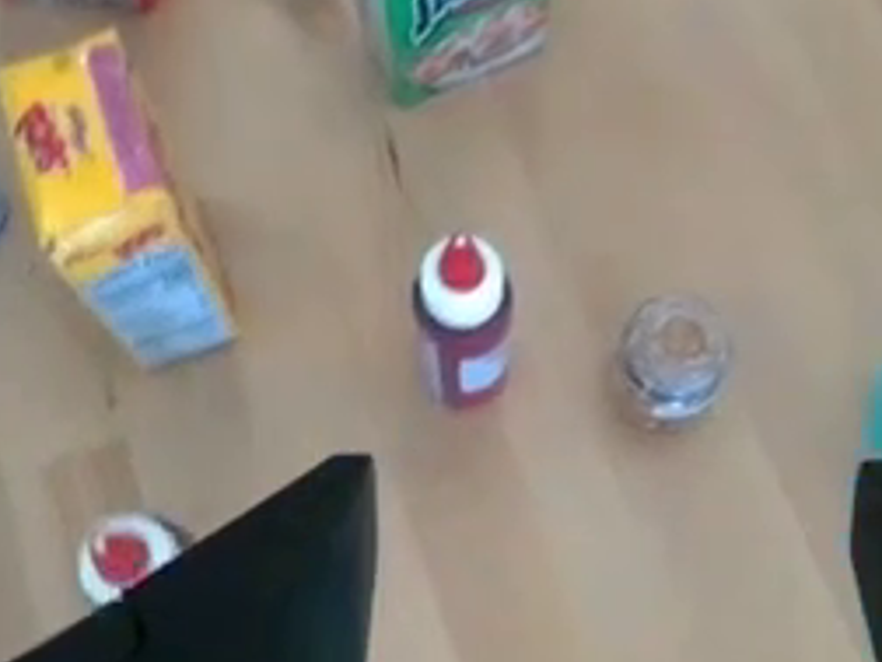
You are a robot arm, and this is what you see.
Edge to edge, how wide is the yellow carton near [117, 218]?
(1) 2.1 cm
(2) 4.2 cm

(2) 4.2 cm

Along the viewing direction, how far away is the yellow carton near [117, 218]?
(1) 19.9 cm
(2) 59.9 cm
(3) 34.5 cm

(3) 34.5 cm

